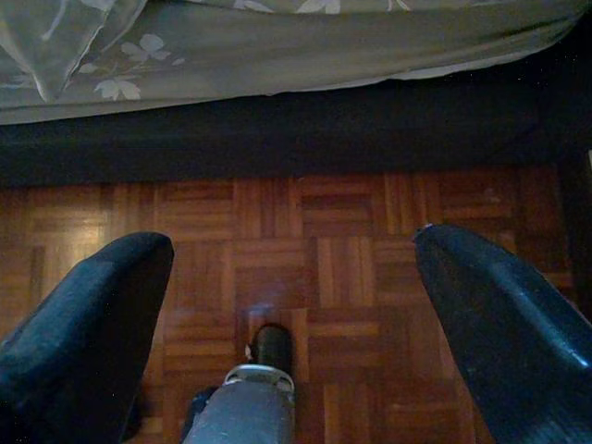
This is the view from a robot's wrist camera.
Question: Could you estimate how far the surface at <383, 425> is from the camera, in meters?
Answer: 0.658 meters

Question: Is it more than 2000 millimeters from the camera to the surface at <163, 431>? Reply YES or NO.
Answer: NO

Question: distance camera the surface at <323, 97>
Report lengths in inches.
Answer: 18.2 inches

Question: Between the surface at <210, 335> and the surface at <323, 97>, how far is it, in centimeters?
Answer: 46.6 centimeters

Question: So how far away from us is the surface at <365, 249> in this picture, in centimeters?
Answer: 69.2 centimeters

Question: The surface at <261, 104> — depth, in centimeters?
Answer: 46.3 centimeters

